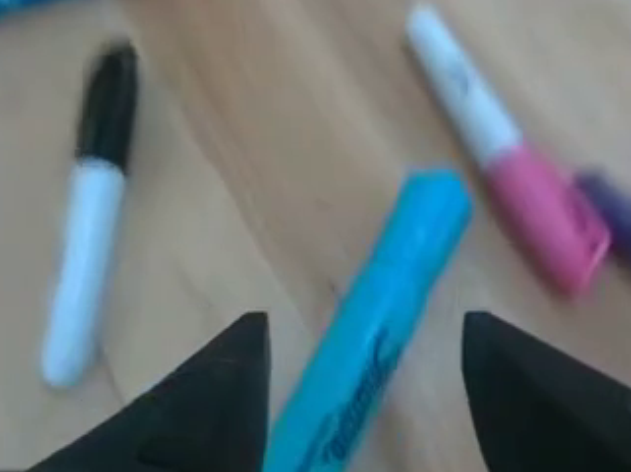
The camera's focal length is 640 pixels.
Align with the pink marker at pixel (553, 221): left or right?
That's right.
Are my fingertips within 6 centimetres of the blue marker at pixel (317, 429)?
yes
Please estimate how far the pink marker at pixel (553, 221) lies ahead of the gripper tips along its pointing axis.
4.5 centimetres.
